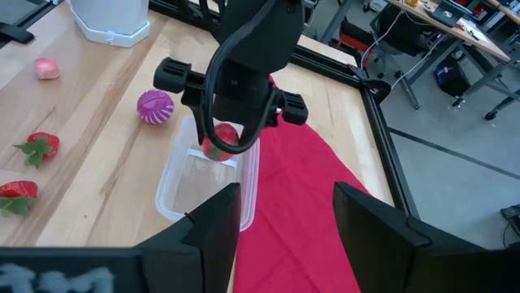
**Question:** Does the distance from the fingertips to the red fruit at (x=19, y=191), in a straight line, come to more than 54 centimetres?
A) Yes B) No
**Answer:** B)

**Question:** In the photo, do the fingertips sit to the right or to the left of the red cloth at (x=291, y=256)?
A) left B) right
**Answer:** A)

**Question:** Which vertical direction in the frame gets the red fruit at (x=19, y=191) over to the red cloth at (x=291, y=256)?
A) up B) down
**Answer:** B)

